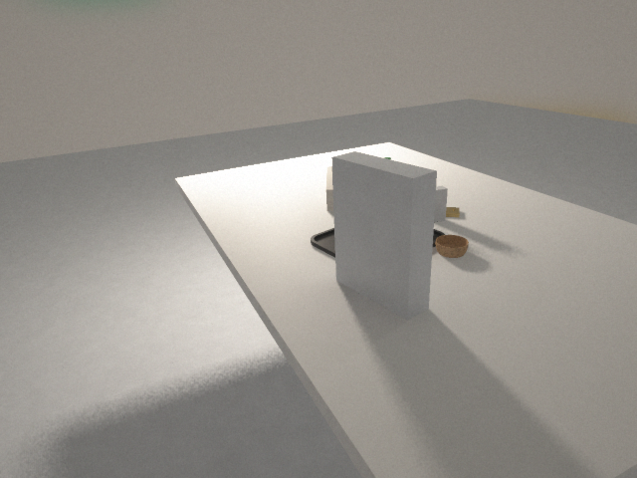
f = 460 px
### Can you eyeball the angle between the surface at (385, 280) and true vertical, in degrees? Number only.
0

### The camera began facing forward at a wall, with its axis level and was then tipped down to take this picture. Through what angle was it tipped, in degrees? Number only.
25

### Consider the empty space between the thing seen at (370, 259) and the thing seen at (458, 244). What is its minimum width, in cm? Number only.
16.7

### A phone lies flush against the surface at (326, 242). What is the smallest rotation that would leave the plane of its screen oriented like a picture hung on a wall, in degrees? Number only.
83

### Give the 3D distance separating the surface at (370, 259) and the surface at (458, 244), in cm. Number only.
29.3

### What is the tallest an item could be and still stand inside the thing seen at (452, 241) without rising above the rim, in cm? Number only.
2.0

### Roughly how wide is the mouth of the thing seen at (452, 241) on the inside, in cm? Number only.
6.3

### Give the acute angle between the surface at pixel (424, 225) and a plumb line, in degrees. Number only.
0

